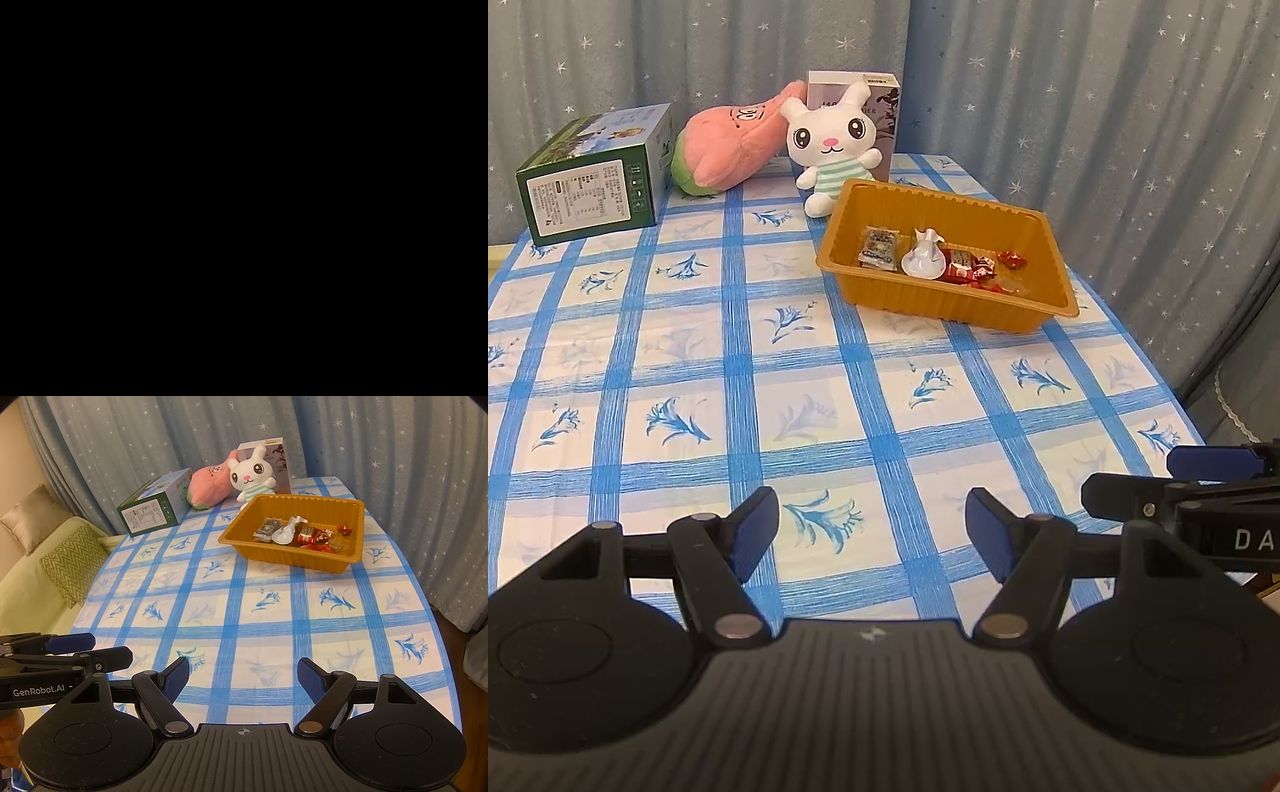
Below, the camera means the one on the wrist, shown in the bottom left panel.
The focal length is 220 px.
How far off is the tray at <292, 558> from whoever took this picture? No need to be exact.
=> The camera is 0.41 metres from the tray at <292, 558>.
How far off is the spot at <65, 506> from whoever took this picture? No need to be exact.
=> The camera is 1.14 metres from the spot at <65, 506>.
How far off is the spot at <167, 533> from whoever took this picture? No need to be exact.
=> The camera is 0.66 metres from the spot at <167, 533>.
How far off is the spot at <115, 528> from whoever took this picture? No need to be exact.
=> The camera is 1.34 metres from the spot at <115, 528>.
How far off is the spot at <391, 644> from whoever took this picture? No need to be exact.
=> The camera is 0.29 metres from the spot at <391, 644>.
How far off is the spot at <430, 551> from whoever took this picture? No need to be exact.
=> The camera is 0.76 metres from the spot at <430, 551>.
